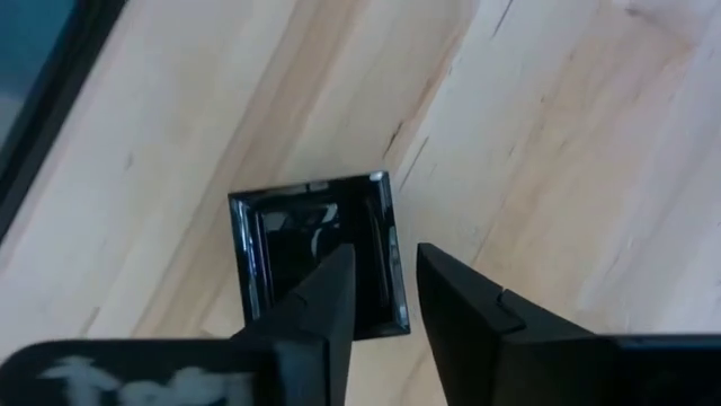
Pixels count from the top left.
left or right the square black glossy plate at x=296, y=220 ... left
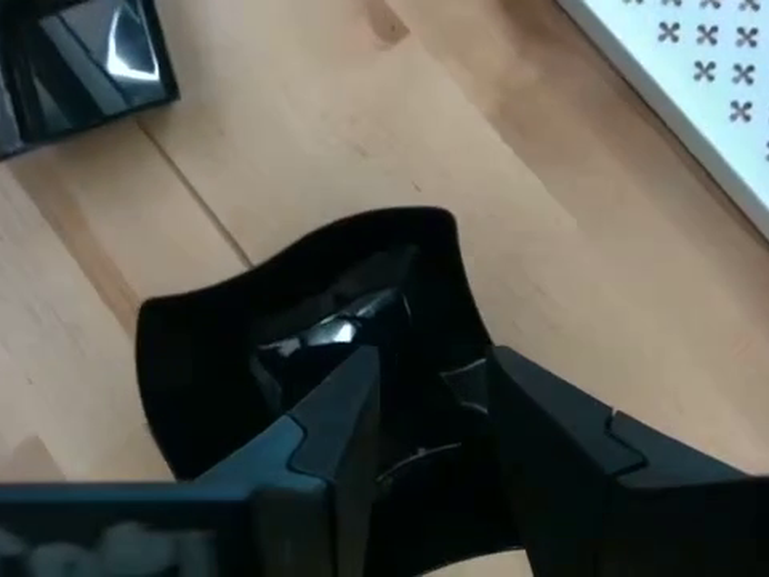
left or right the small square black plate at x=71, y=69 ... left
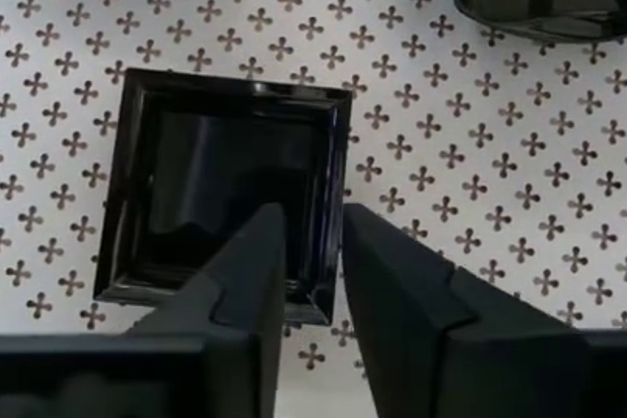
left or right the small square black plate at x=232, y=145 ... left
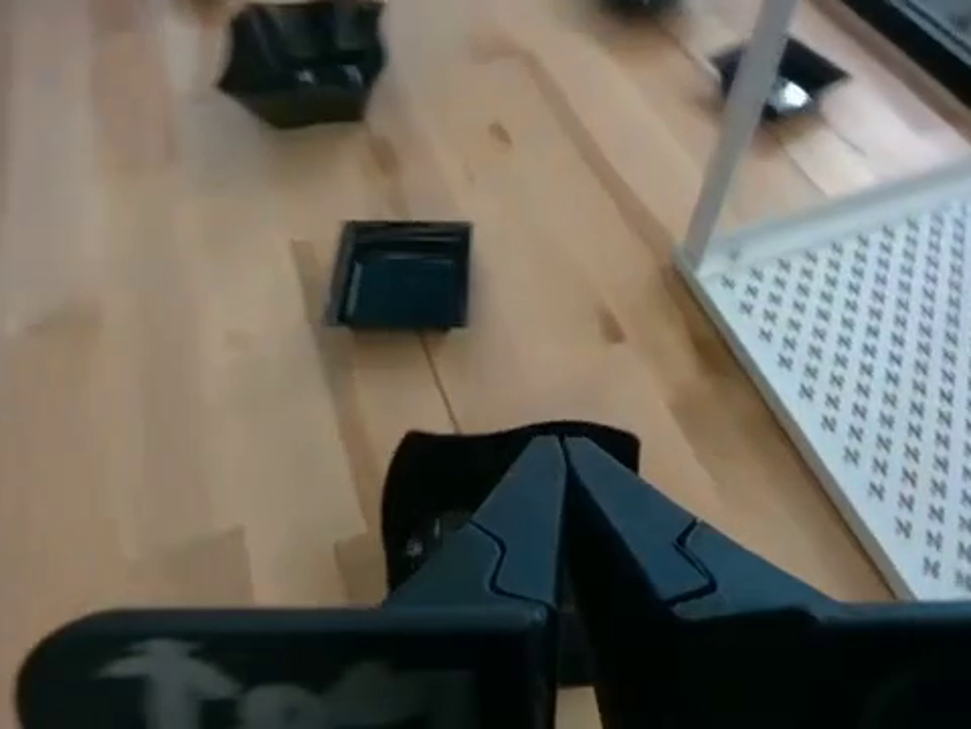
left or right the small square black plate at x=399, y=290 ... left
